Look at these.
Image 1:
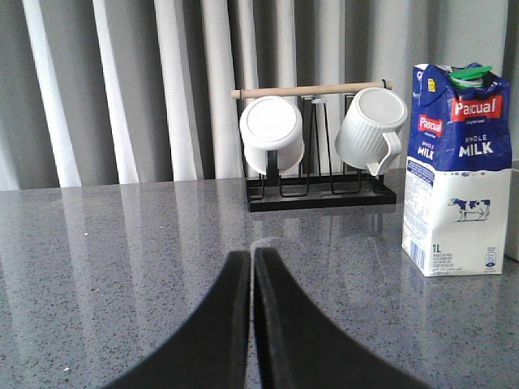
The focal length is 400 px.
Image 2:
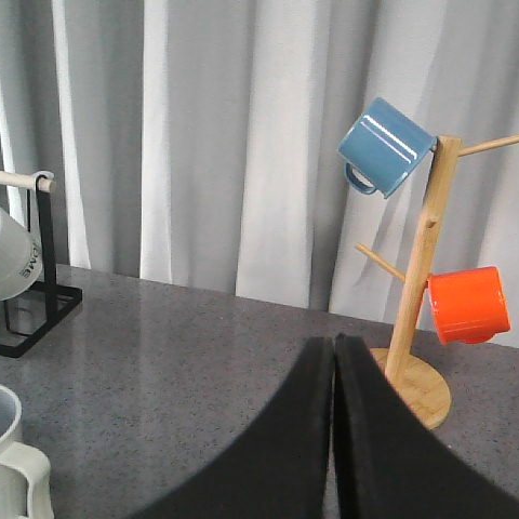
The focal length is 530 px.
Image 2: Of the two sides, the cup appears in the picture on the right.
